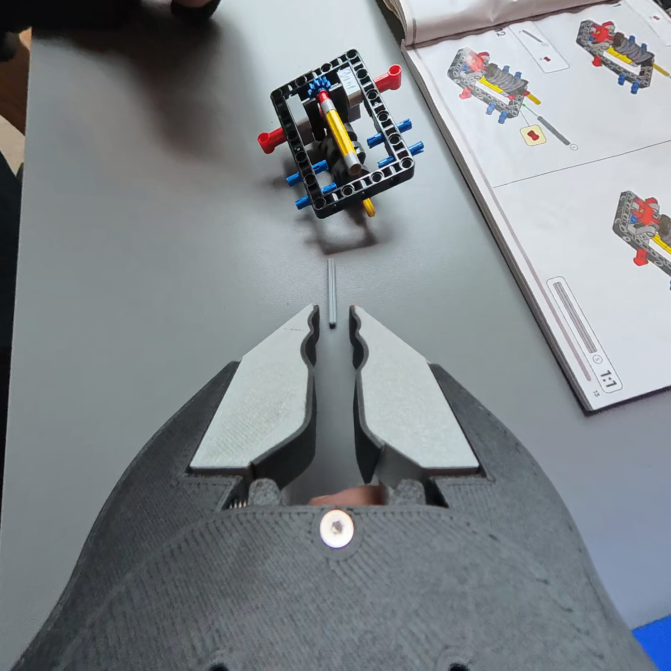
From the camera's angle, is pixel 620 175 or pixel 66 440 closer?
pixel 66 440

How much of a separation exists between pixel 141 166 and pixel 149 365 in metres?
0.135

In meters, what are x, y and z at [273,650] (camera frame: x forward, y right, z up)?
(0.038, -0.008, -0.042)

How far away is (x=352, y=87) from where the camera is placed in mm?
156

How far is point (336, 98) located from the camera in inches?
6.40

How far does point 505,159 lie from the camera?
0.176 m

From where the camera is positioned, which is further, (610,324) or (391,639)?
(610,324)

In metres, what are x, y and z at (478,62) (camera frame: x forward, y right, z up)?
(0.198, 0.101, 0.192)

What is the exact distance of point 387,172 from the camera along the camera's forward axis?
146mm

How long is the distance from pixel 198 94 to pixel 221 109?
0.023 metres

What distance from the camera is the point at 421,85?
19.6cm

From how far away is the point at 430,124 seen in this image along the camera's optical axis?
0.191 m

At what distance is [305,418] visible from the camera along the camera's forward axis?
75mm

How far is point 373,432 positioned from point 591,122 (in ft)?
0.824

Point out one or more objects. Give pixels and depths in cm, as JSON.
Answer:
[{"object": "thin grey axle rod", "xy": [331, 290], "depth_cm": 15.9}, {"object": "grey counter", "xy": [145, 290], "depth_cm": 16.2}, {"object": "black frame assembly", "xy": [343, 136], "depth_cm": 15.2}]

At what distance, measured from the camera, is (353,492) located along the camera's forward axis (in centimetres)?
13.4

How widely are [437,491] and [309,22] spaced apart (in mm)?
319

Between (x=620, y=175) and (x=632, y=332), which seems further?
(x=620, y=175)
